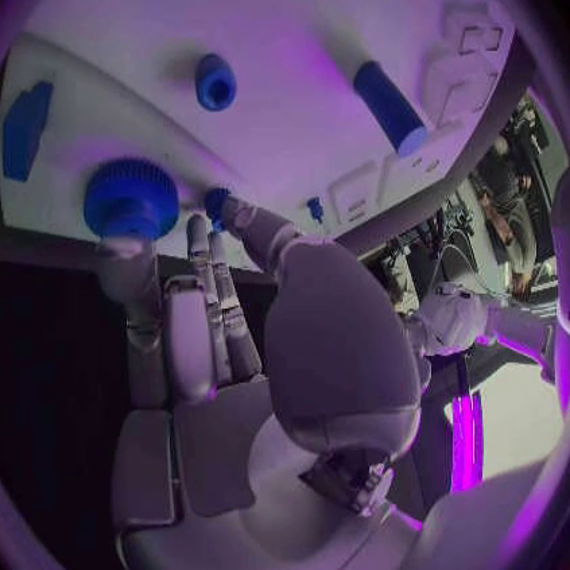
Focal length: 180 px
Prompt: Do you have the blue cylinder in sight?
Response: yep

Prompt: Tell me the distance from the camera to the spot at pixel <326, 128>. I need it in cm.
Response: 10.3

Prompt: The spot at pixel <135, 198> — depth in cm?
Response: 7.2

